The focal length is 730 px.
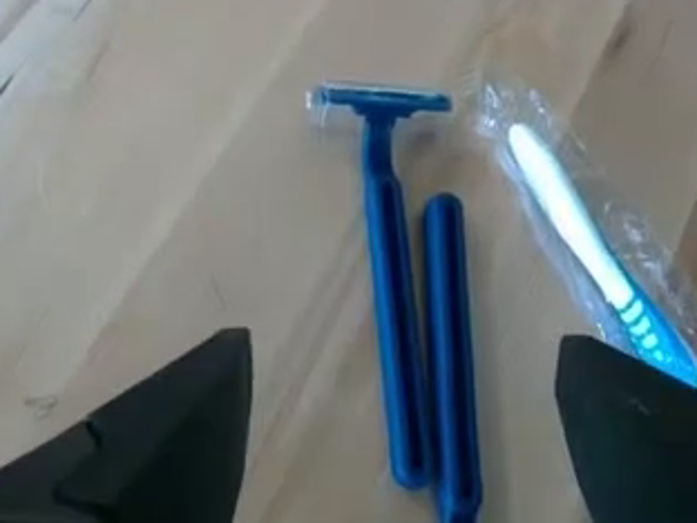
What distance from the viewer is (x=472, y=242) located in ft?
0.698

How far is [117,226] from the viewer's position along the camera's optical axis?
215 mm

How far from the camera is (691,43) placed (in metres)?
0.238

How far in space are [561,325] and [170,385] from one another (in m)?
0.143

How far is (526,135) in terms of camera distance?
0.727ft

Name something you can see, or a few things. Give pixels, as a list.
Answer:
- clear-wrapped toothbrush [606,269]

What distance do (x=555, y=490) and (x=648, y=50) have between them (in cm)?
14.5

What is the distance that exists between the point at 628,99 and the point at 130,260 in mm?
163

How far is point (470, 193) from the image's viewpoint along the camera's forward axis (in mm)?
218

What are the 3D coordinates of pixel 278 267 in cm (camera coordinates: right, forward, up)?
(-2.0, 21.0, -0.2)

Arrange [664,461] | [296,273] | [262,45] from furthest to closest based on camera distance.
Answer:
[262,45], [296,273], [664,461]

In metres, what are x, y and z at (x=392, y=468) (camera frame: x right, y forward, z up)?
(0.011, 0.188, -0.053)

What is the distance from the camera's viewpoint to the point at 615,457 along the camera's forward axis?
3.49 inches

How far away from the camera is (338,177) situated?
22.1 centimetres

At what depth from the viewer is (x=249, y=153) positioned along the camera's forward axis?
0.224 meters

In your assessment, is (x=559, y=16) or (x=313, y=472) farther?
(x=559, y=16)

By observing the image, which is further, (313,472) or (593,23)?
(593,23)

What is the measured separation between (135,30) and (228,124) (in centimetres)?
5.0
